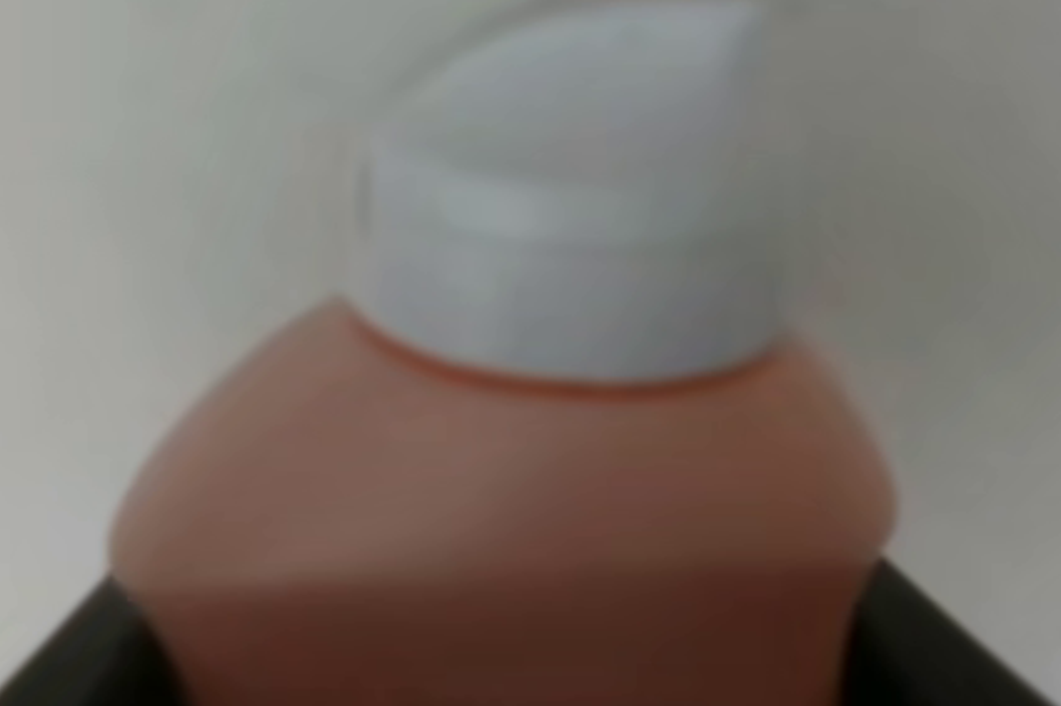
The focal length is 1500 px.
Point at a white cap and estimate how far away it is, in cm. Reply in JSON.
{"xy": [572, 205], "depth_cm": 15.4}
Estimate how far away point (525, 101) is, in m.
0.154
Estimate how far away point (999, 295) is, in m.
0.158
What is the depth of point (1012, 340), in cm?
15.9
